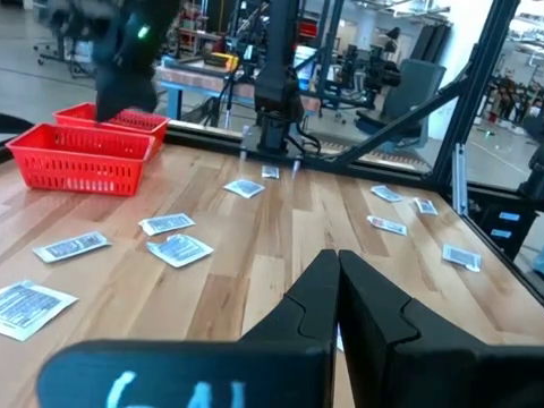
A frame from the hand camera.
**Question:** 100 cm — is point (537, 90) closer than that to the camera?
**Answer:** no

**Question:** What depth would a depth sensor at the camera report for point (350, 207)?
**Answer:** 62.0 cm

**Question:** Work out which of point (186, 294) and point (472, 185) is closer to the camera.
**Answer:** point (186, 294)

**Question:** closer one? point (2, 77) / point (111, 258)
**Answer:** point (111, 258)

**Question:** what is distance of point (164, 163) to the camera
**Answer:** 66.0 cm

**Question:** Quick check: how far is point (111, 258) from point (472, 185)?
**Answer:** 72.7 cm

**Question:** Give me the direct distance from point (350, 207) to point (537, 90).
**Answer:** 363.3 cm

